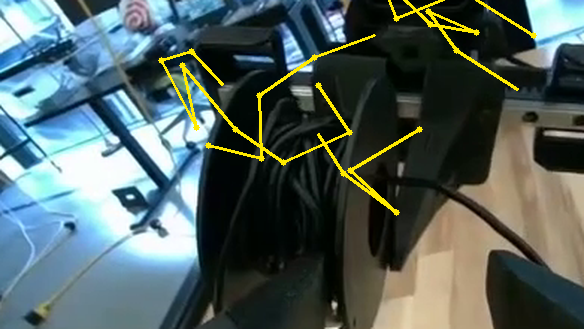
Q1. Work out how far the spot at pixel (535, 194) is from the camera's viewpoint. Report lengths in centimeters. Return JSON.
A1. {"estimate_cm": 48.4}

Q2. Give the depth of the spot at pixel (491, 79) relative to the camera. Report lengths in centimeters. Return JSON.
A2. {"estimate_cm": 17.3}

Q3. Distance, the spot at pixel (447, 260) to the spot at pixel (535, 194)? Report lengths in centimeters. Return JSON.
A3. {"estimate_cm": 12.1}

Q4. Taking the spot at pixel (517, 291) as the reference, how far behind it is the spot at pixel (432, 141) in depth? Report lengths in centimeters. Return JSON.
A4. {"estimate_cm": 8.6}

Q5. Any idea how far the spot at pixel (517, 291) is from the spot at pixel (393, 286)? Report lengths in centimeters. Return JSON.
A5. {"estimate_cm": 41.8}

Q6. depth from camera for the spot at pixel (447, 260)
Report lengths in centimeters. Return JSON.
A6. {"estimate_cm": 47.5}

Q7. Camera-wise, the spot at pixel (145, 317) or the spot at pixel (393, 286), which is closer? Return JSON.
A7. {"estimate": "spot at pixel (393, 286)"}

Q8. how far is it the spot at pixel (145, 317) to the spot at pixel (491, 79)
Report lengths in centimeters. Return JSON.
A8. {"estimate_cm": 227.3}

